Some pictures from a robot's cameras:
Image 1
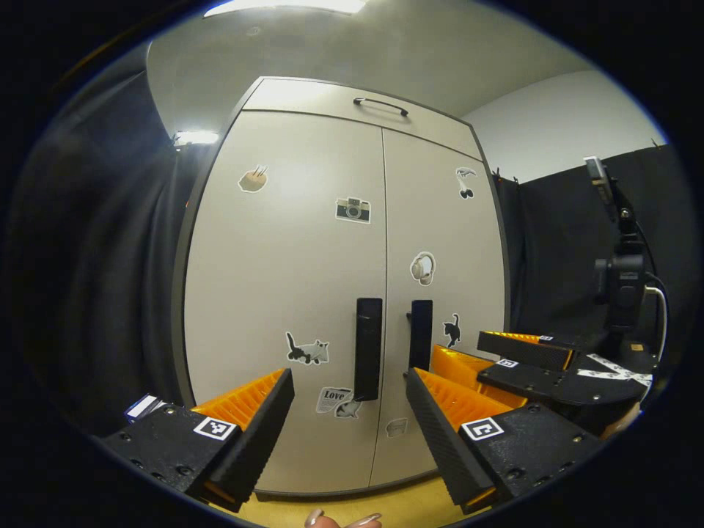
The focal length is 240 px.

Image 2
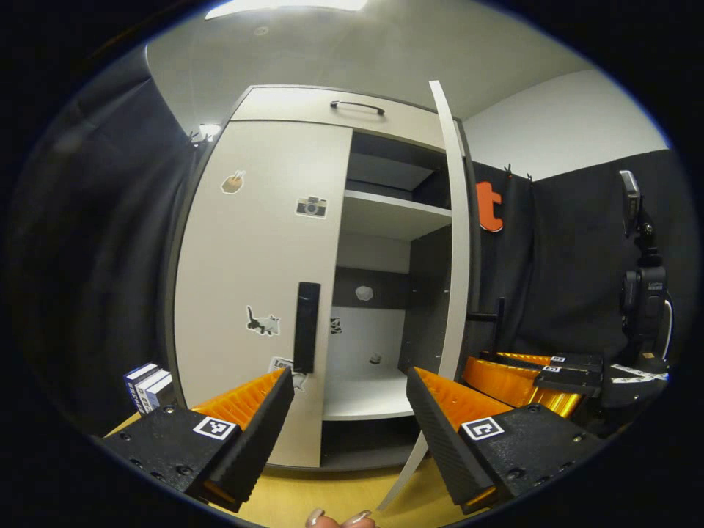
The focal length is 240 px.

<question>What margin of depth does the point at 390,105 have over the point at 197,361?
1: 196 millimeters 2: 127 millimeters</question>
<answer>2</answer>
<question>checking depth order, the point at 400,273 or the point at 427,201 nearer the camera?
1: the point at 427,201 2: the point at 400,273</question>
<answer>1</answer>
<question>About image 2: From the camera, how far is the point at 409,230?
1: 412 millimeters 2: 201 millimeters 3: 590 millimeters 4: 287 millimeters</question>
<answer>3</answer>
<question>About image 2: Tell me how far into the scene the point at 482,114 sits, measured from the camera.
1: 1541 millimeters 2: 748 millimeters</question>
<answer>1</answer>
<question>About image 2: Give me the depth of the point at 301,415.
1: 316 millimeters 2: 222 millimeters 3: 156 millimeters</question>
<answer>1</answer>
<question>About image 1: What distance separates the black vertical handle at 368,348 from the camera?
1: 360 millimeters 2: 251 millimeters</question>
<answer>2</answer>
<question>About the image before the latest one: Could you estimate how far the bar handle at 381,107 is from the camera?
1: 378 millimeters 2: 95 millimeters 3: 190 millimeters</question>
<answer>1</answer>
